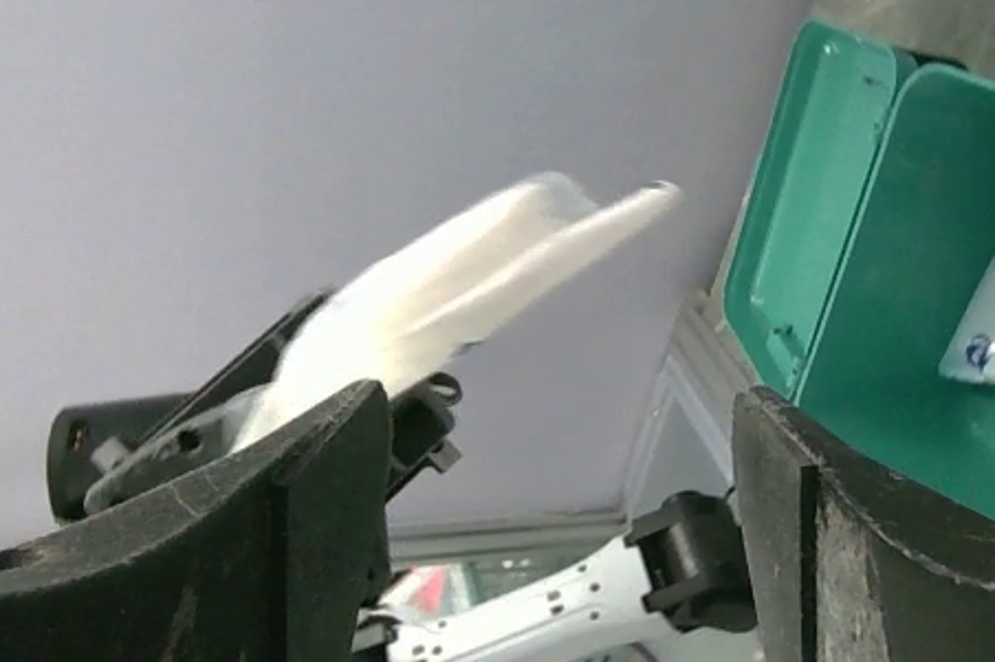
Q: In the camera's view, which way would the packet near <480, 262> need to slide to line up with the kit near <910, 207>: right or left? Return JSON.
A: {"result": "right"}
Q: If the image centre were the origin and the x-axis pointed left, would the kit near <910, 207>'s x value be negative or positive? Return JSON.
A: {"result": "negative"}
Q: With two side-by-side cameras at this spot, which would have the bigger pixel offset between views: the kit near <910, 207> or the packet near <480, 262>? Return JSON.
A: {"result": "the packet"}
